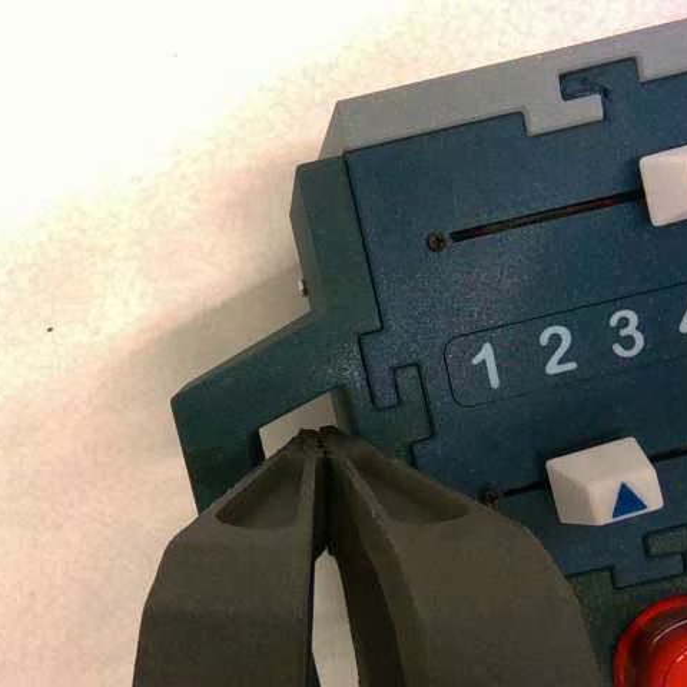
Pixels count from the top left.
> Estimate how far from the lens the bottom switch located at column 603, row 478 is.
12.7 centimeters.
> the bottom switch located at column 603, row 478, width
2.1 centimeters.
